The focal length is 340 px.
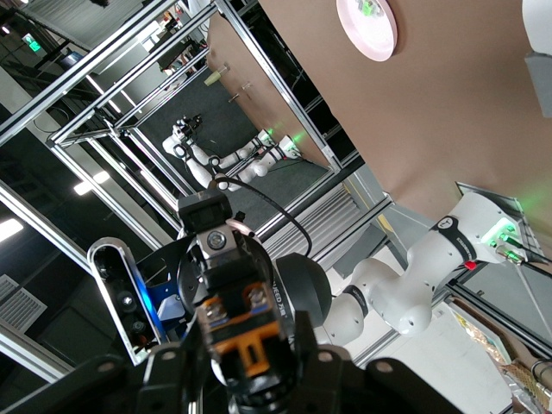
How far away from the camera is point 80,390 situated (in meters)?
0.098

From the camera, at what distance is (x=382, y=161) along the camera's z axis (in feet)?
4.214

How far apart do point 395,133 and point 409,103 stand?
0.183m

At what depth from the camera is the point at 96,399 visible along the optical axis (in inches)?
3.86

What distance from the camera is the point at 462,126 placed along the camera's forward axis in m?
0.722

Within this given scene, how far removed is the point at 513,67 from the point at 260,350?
0.608 m

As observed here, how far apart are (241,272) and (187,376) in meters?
0.041

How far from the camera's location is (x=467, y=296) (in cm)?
160.2

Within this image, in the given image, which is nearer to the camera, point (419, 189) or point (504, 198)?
point (504, 198)

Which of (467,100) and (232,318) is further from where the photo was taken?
(467,100)

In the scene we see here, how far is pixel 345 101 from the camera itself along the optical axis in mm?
1175

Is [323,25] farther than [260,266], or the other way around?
[323,25]

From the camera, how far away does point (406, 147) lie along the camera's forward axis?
1.022 meters

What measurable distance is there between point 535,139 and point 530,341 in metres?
1.081

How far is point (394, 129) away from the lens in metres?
1.011

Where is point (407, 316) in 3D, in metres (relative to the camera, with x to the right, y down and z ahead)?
(0.295, 0.246, 0.757)

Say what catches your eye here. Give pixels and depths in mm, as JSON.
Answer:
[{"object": "orange switch", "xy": [247, 342], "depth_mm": 121}]

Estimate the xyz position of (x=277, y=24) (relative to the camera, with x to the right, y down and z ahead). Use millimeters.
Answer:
(-4, -671, 1211)
